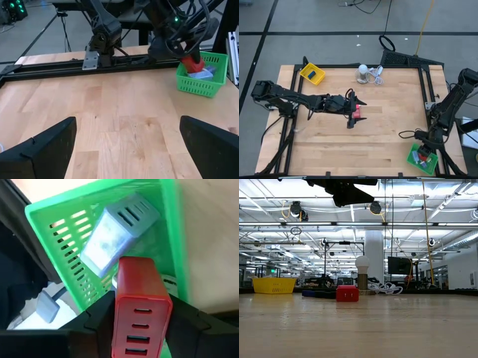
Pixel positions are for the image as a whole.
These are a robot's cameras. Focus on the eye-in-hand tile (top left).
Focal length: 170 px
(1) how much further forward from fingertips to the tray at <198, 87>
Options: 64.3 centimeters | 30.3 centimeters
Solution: 30.3 centimeters
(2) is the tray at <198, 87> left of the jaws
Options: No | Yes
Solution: No
